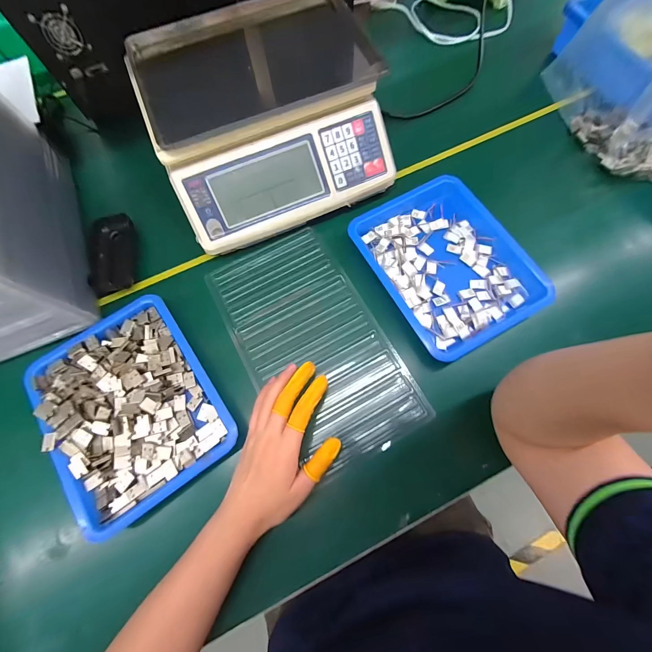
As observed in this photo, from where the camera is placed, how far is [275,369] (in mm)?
365

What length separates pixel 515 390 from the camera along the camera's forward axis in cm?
25.7

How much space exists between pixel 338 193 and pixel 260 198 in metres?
0.102

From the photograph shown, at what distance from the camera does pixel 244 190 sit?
376mm

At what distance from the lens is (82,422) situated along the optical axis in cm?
32.2

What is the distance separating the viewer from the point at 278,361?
14.53 inches

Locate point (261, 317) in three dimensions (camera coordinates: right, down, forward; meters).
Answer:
(-0.083, -0.011, 0.386)

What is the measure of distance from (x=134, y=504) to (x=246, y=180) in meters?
0.381

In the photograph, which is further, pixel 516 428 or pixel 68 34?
pixel 68 34

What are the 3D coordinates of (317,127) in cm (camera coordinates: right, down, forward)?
(-1.0, -24.3, 36.8)

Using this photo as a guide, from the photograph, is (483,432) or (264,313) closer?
(483,432)

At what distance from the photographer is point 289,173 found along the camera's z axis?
38.2 centimetres

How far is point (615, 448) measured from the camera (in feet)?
0.782

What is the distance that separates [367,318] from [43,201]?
0.410 meters

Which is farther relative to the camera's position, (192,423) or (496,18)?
(496,18)

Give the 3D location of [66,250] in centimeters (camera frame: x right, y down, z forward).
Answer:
(-31.7, -9.2, 36.9)

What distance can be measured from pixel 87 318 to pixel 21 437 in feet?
0.533

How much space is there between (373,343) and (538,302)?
8.07 inches

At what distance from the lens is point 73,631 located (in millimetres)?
286

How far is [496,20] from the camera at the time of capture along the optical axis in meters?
0.559

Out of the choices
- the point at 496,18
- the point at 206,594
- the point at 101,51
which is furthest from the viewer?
the point at 496,18

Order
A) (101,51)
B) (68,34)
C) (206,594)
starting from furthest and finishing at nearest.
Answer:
(101,51) > (68,34) > (206,594)

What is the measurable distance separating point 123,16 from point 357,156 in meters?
0.402
